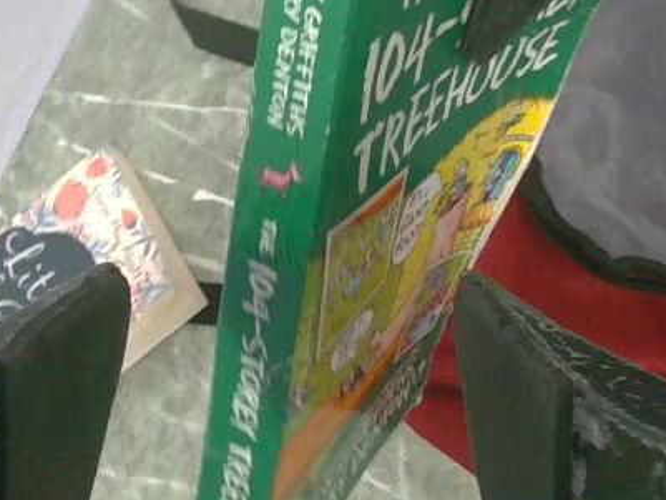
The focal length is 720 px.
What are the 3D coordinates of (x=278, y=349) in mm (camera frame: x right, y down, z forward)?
(-13, 22, 165)

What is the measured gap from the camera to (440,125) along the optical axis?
18.4cm

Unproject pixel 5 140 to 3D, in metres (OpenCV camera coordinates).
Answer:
(-0.236, -0.079, 0.507)

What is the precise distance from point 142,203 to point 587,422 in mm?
384

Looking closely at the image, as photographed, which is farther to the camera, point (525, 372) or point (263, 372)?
point (263, 372)

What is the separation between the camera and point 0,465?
0.092 m

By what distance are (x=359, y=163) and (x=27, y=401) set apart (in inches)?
3.28

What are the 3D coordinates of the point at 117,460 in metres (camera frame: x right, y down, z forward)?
(-0.124, 0.120, 0.416)

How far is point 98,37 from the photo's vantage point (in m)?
0.507

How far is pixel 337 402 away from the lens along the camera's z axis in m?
0.205

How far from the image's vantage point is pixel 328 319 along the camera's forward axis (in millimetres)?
175

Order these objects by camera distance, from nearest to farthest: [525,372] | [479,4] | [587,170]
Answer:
1. [525,372]
2. [479,4]
3. [587,170]

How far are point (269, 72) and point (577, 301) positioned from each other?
0.659ft

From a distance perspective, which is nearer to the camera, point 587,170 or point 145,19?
point 587,170

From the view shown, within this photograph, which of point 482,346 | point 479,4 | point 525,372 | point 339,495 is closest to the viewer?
point 525,372

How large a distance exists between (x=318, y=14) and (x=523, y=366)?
0.242 ft

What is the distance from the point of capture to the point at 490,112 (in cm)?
20.8

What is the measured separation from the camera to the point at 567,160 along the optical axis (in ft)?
1.086

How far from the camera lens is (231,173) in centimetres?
44.0

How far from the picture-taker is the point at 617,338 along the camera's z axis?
0.988 ft

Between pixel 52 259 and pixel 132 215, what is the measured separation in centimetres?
6.0

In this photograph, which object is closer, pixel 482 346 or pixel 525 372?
pixel 525 372
